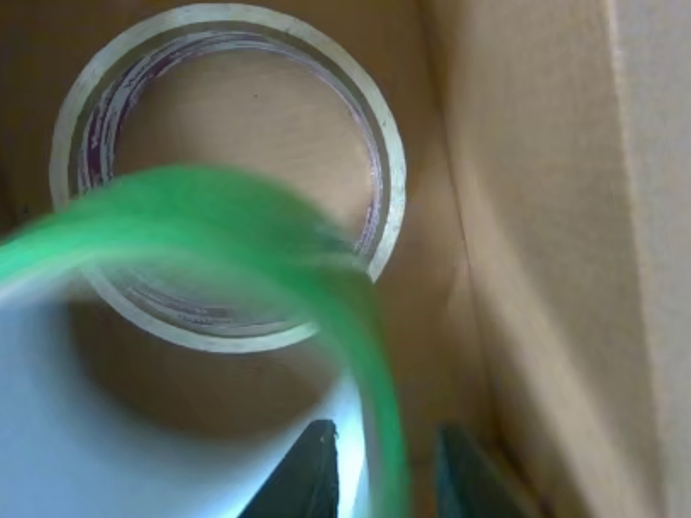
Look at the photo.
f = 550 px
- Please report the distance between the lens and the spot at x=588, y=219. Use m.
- 0.092 metres
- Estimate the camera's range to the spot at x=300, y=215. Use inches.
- 6.4 inches
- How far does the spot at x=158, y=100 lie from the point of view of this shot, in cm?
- 16.4 centimetres
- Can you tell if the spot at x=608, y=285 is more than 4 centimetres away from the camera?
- yes
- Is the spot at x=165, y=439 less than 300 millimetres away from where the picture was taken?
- yes
